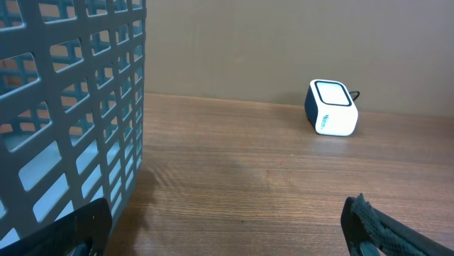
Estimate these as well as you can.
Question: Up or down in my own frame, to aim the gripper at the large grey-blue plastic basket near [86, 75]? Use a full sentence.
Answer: In the gripper's own frame, pointing straight at the large grey-blue plastic basket near [86, 75] requires the gripper to move up.

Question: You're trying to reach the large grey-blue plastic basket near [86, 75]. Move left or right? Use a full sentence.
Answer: Relative to the end effector, the large grey-blue plastic basket falls on the left.

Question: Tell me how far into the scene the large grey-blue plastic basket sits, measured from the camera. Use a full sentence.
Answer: The large grey-blue plastic basket has a depth from the camera of 136 mm.

